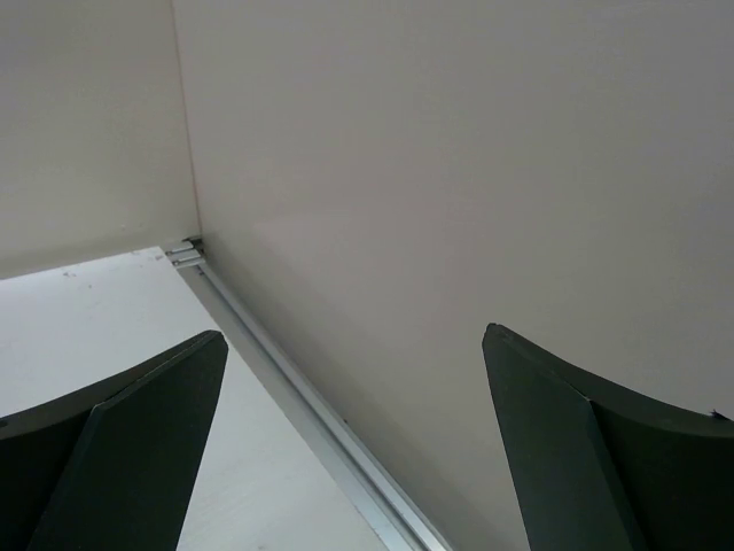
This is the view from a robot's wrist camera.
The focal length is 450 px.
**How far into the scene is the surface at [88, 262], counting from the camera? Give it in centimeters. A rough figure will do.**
Approximately 54 centimeters.

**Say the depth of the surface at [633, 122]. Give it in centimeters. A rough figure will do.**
Approximately 17 centimeters.

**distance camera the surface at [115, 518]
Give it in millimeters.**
Approximately 86 millimeters.

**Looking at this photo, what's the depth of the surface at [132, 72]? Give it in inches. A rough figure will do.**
Approximately 20 inches.

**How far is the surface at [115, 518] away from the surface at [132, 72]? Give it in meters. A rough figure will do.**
Approximately 0.56 meters.

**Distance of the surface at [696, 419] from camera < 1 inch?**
No.

